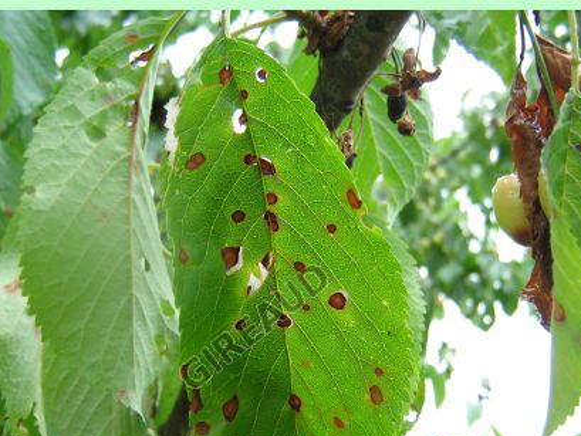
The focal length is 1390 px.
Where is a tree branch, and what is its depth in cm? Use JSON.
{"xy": [355, 63], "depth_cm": 32.3}
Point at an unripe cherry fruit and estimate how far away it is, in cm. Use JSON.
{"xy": [512, 209], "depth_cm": 30.2}
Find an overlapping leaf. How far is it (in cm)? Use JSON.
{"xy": [95, 253], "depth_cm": 29.3}
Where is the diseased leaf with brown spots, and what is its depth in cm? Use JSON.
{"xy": [281, 290], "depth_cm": 28.3}
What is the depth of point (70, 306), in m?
0.29
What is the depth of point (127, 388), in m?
0.29
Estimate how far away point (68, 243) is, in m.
0.29
